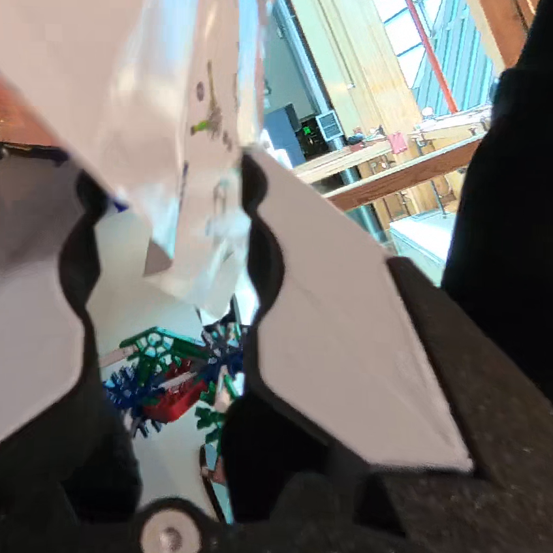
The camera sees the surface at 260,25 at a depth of 14 cm.
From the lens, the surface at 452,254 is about 42 cm away.
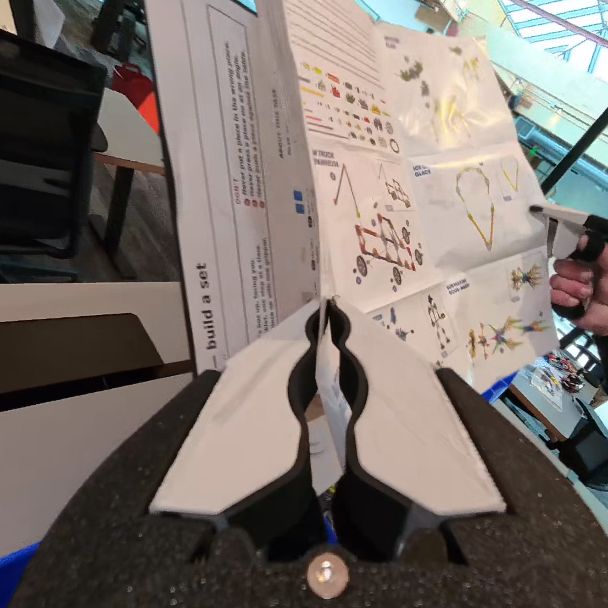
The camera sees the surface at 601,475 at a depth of 177 cm.
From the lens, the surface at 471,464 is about 7 cm away.
